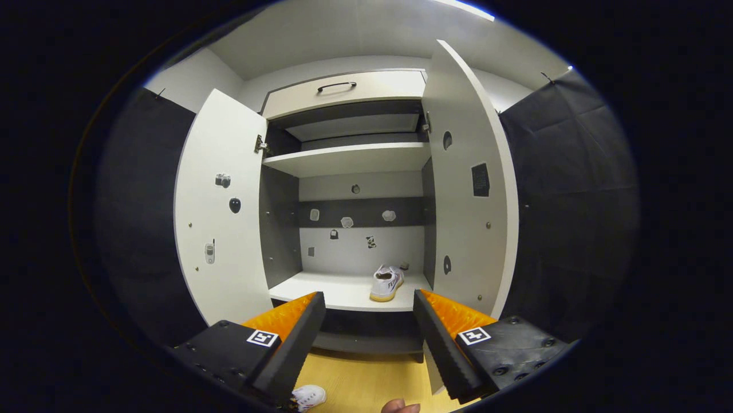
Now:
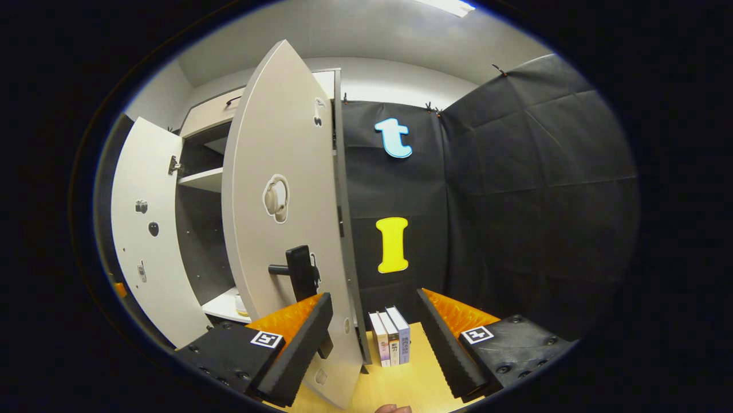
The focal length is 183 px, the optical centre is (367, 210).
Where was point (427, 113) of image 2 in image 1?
hidden
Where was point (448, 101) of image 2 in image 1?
[505, 103]
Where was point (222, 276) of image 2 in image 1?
[292, 259]
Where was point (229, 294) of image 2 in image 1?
[298, 278]
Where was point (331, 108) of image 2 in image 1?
[431, 105]
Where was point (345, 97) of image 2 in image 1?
[413, 95]
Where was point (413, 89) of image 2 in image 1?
hidden
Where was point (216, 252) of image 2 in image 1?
[291, 235]
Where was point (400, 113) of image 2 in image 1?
hidden
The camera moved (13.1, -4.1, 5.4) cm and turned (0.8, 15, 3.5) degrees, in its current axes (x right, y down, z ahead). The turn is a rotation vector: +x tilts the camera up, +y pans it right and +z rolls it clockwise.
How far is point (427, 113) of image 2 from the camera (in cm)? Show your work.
Match in image 1: hidden, so can't triangulate
Depth: about 102.5 cm
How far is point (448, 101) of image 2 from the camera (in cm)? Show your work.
Match in image 1: (505, 103)
Lens distortion: too large to triangulate
Depth: about 106.8 cm
